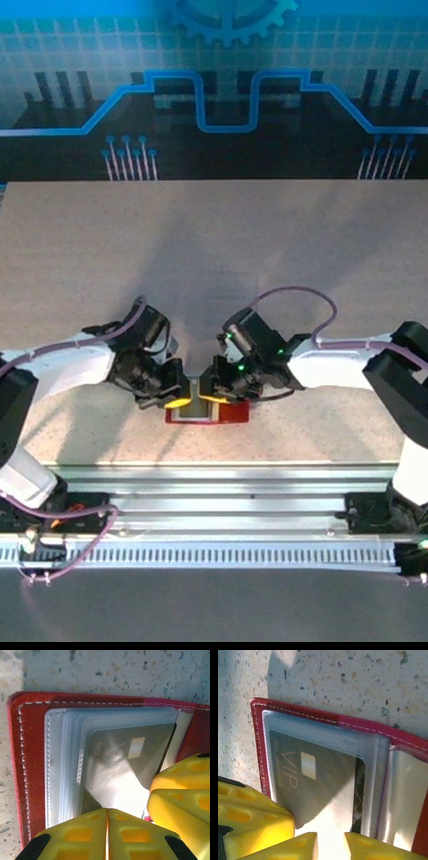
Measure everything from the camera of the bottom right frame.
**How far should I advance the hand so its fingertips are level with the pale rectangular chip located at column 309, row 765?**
roughly 0.014 metres

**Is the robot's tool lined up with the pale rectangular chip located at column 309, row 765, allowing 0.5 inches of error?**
nope

